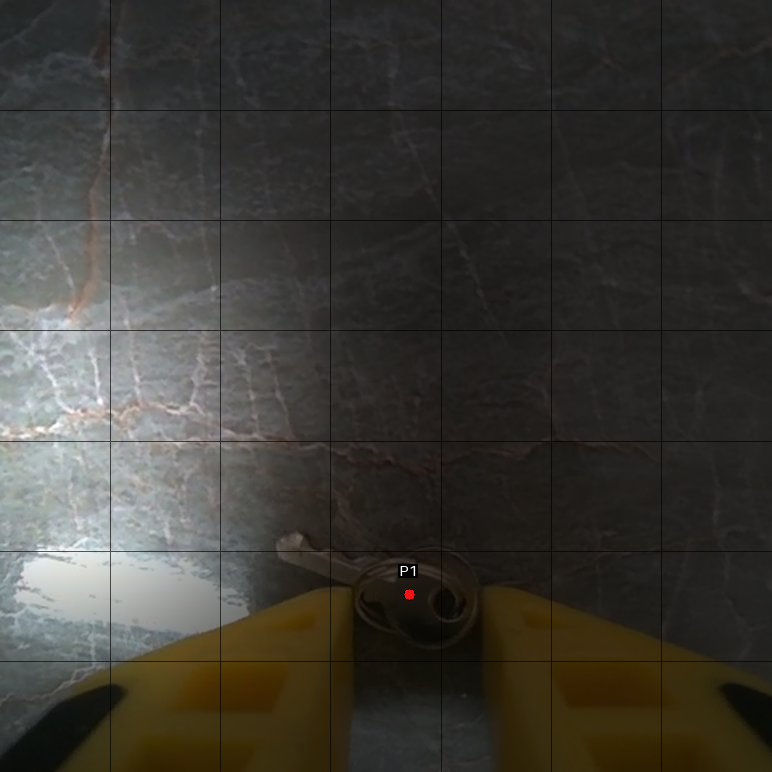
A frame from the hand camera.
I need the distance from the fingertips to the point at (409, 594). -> 5 millimetres
